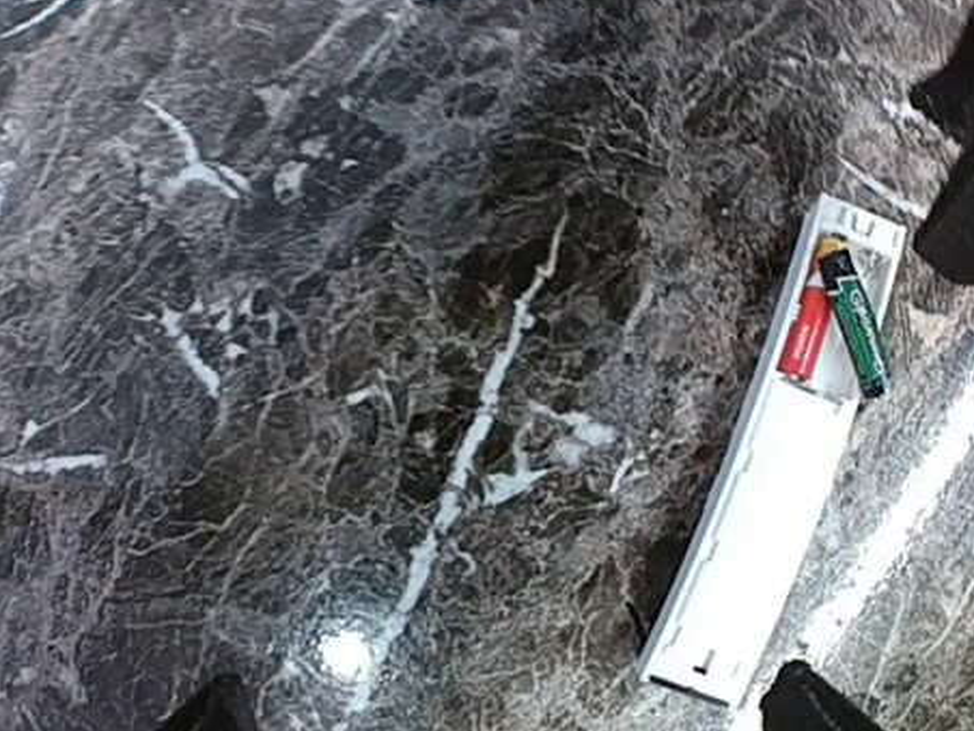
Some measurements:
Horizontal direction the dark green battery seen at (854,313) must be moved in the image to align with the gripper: left.
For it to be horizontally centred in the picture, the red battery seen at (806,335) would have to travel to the left.
